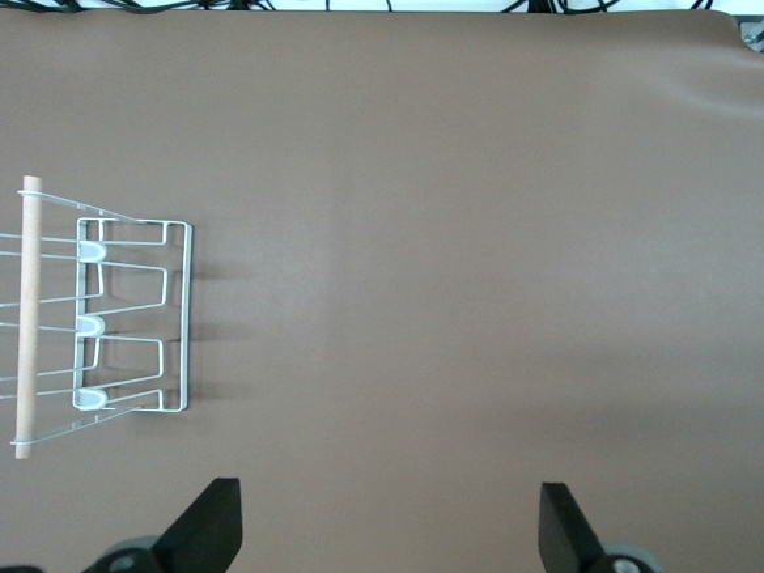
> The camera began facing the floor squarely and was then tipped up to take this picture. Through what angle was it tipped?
About 5 degrees
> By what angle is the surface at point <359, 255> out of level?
About 0 degrees
